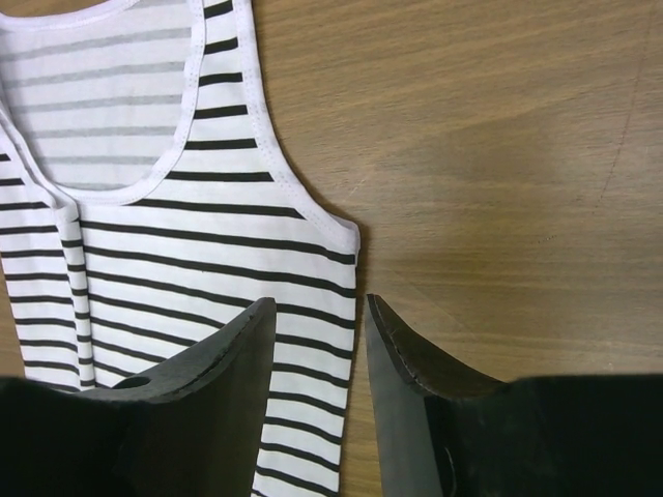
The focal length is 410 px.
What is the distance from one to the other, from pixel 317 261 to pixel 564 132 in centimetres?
12.8

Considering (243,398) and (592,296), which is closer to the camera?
(243,398)

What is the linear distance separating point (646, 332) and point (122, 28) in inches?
12.63

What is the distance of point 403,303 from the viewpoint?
0.207 meters

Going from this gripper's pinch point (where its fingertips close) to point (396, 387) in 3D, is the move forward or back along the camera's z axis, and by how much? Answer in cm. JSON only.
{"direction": "back", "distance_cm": 7.6}

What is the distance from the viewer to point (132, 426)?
47 mm

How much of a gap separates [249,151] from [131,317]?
0.514 ft

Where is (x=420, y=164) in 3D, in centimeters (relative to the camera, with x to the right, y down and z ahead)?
(4.0, -4.1, 19.1)

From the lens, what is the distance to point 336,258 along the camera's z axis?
210 mm

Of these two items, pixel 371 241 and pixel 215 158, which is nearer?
pixel 371 241

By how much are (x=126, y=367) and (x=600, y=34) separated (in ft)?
1.116

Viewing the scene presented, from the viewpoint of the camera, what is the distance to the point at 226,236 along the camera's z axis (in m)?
0.243

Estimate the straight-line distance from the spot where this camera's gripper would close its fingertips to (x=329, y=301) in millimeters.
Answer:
73

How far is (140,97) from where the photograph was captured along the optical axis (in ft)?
0.831

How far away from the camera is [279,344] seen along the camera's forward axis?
241 millimetres

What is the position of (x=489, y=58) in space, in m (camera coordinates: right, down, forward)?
(0.066, -0.082, 0.171)

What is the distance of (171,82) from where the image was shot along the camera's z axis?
24.1cm

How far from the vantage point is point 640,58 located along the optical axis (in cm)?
15.1

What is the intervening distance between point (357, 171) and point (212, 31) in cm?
11.3

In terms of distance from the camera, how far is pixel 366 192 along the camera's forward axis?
0.673ft

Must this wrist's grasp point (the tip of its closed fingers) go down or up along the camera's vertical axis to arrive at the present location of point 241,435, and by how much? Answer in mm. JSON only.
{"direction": "down", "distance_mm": 23}

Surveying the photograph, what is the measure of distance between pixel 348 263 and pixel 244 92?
108 mm

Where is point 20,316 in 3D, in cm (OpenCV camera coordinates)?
(-26.3, 5.4, 33.9)

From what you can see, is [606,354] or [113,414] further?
[606,354]

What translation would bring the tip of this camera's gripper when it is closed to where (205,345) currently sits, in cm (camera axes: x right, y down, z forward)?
(-2.5, 0.3, -5.2)

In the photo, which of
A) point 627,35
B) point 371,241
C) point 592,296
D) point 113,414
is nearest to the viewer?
point 113,414

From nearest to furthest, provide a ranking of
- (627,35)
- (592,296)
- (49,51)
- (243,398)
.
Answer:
(243,398), (627,35), (592,296), (49,51)
